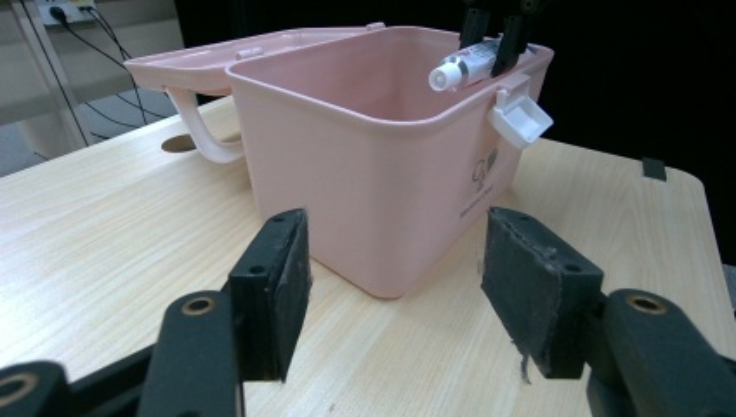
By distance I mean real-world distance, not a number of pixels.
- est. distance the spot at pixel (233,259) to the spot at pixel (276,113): 0.121 m
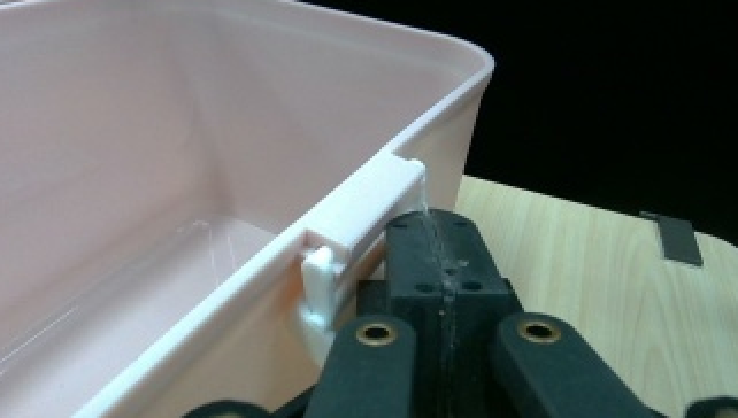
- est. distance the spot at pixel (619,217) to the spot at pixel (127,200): 0.291 m
